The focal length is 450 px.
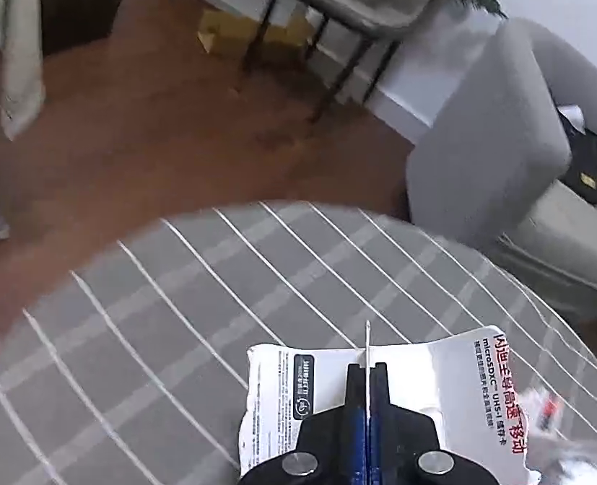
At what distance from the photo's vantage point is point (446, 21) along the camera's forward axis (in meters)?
1.388

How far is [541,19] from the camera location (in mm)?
1178

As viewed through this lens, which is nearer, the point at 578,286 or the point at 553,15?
the point at 578,286

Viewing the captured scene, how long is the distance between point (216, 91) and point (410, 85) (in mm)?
721

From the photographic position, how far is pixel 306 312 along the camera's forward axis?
0.801 feet

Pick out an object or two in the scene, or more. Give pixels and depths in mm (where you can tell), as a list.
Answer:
- round table (136, 351): 191 mm
- thin white card package (281, 395)

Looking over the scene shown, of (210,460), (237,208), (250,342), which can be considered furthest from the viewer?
(237,208)

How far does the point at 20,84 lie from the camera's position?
49.3cm

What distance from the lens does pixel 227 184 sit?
109.6 centimetres

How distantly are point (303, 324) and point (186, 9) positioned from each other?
1980mm

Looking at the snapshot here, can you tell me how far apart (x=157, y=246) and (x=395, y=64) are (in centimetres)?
156.4

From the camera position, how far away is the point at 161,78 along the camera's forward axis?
1.318 metres

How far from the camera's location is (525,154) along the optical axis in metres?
0.724

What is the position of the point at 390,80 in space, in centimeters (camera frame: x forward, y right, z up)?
(161.3, 33.9, 63.2)

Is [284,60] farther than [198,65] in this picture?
Yes

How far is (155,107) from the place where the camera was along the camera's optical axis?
1.207m

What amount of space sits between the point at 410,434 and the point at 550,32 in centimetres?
135.2

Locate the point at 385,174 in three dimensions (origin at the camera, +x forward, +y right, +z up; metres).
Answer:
(1.417, 0.279, 0.224)
